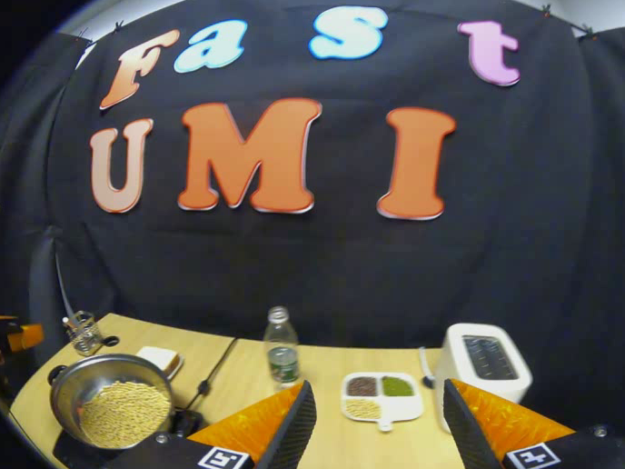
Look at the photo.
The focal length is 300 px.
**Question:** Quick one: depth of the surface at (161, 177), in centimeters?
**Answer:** 56.8

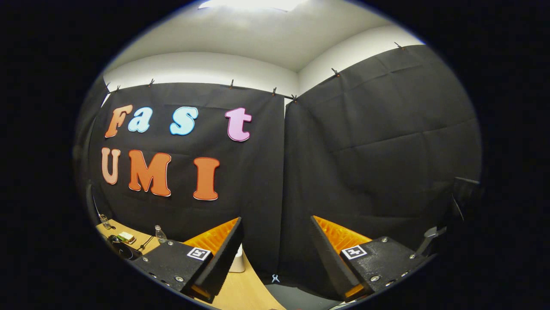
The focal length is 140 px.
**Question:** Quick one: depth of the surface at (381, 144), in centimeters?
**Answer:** 42.6

